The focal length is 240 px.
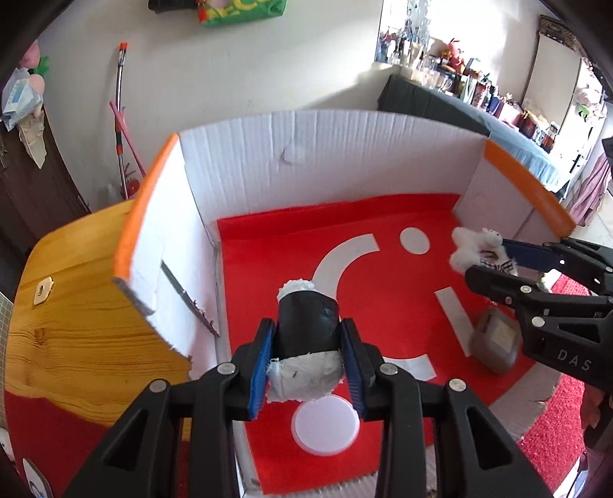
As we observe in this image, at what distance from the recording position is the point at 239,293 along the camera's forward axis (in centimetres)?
17.1

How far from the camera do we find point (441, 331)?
15.9 cm

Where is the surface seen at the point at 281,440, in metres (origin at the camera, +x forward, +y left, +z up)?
(0.112, 0.015, -0.105)

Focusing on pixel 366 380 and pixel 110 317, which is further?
pixel 110 317

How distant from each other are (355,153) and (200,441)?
192 millimetres

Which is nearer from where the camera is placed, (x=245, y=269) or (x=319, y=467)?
(x=319, y=467)

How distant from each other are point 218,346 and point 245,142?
0.139 m

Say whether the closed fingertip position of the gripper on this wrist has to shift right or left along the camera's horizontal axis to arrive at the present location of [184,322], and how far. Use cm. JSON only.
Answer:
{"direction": "left", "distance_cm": 6.1}

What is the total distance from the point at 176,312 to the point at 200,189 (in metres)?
0.094

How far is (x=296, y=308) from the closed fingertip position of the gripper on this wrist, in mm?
20

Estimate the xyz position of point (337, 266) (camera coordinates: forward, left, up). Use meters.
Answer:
(0.190, -0.025, 0.000)

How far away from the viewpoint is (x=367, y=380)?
0.071 meters

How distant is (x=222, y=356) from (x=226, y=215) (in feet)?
0.347

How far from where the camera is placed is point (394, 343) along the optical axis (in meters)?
0.155

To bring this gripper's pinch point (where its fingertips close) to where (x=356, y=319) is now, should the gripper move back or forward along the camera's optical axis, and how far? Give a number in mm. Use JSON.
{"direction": "forward", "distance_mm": 34}

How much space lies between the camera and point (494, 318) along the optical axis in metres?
0.140

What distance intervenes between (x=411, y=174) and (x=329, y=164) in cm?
8.2

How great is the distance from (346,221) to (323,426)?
0.169 m

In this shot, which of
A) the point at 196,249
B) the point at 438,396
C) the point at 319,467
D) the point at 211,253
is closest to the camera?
the point at 438,396

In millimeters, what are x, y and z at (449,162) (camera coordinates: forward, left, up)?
(182, -140, 100)

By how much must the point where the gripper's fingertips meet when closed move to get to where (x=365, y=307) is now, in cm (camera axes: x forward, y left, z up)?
(4.0, -4.4, 0.3)

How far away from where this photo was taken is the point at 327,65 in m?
0.778

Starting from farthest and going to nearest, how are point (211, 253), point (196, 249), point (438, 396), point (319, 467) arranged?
point (211, 253) > point (196, 249) > point (319, 467) > point (438, 396)

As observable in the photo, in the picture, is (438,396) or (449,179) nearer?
(438,396)

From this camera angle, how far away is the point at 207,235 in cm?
18.3

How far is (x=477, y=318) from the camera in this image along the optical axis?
162 mm

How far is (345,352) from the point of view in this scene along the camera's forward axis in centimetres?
9.8
